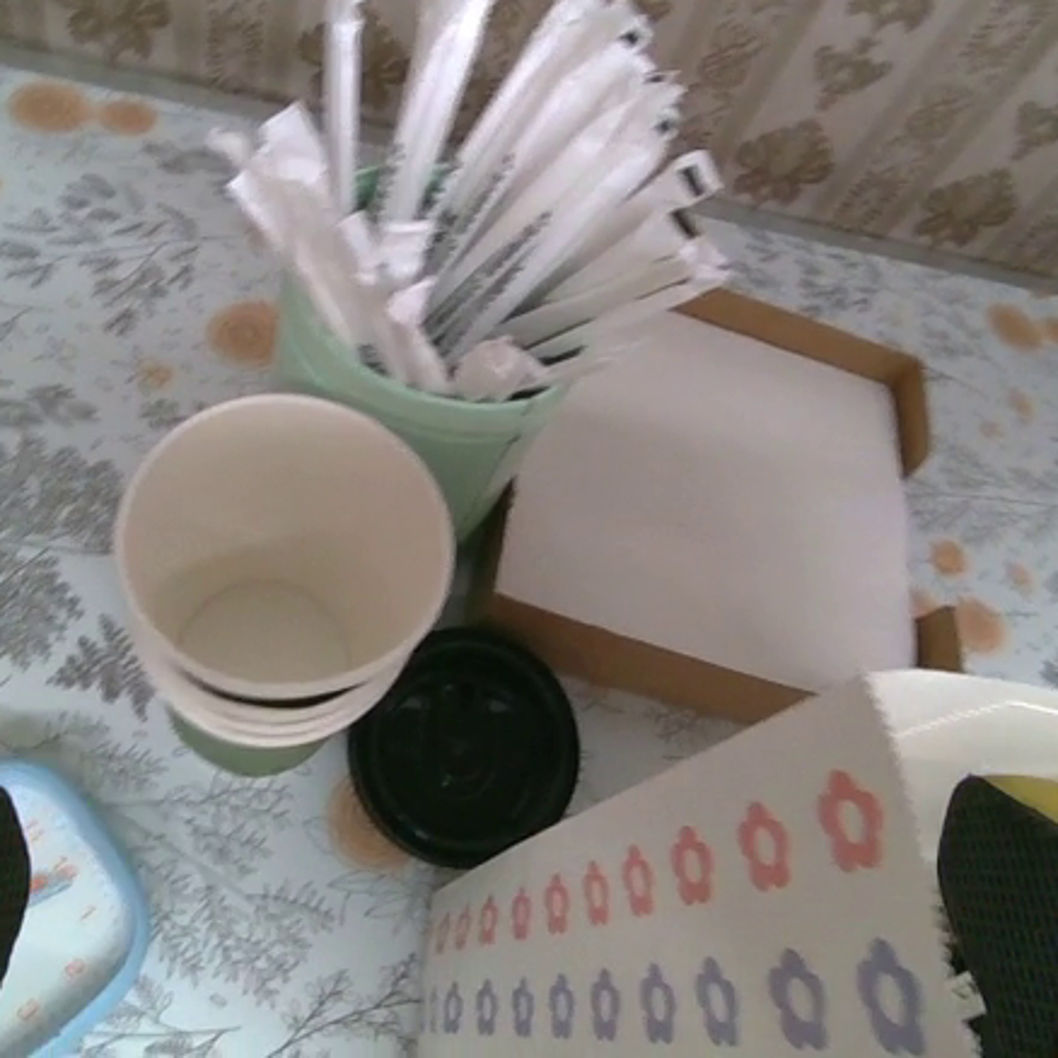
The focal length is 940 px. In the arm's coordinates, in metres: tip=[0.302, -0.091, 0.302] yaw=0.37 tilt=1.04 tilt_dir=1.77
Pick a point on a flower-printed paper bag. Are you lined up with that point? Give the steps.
Flower-printed paper bag: pixel (721, 890)
Where the gripper would land if lowered straight down: (257, 998)
Error right in the picture ~ 0.065 m
Error up in the picture ~ 0.006 m
Picture right, in the arm's axes = (cos(yaw), sin(yaw)) = (cos(0.37), sin(0.37)) = (0.932, 0.362)
Picture up, in the arm's axes = (-sin(yaw), cos(yaw)) = (-0.362, 0.932)
Move = error right * picture right + error up * picture up = 0.065 * (0.932, 0.362) + 0.006 * (-0.362, 0.932) = (0.058, 0.029) m
Target = tip + move = (0.302, -0.091) + (0.058, 0.029) = (0.360, -0.062) m
Distance to move = sqrt(0.058**2 + 0.029**2) = 0.065 m
Lined up (within 0.02 m)? 0.065 >= 0.02, so no
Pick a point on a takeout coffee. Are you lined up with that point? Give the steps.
Takeout coffee: pixel (274, 564)
Where the gripper would land if lowered straight down: (257, 998)
Error right in the picture ~ -0.013 m
Error up in the picture ~ 0.134 m
Picture right, in the arm's axes = (cos(yaw), sin(yaw)) = (cos(0.37), sin(0.37)) = (0.932, 0.362)
Picture up, in the arm's axes = (-sin(yaw), cos(yaw)) = (-0.362, 0.932)
Move = error right * picture right + error up * picture up = -0.013 * (0.932, 0.362) + 0.134 * (-0.362, 0.932) = (-0.061, 0.120) m
Target = tip + move = (0.302, -0.091) + (-0.061, 0.120) = (0.241, 0.029) m
Distance to move = sqrt((-0.061)**2 + 0.120**2) = 0.135 m
Lined up (within 0.02 m)? 0.135 >= 0.02, so no
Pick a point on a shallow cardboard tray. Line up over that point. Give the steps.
Shallow cardboard tray: pixel (699, 503)
Where the gripper would land if lowered straight down: (257, 998)
Error right in the picture ~ 0.175 m
Error up in the picture ~ 0.198 m
Picture right, in the arm's axes = (cos(yaw), sin(yaw)) = (cos(0.37), sin(0.37)) = (0.932, 0.362)
Picture up, in the arm's axes = (-sin(yaw), cos(yaw)) = (-0.362, 0.932)
Move = error right * picture right + error up * picture up = 0.175 * (0.932, 0.362) + 0.198 * (-0.362, 0.932) = (0.091, 0.248) m
Target = tip + move = (0.302, -0.091) + (0.091, 0.248) = (0.393, 0.157) m
Distance to move = sqrt(0.091**2 + 0.248**2) = 0.264 m
Already lined up (within 0.02 m)? 0.264 >= 0.02, so no
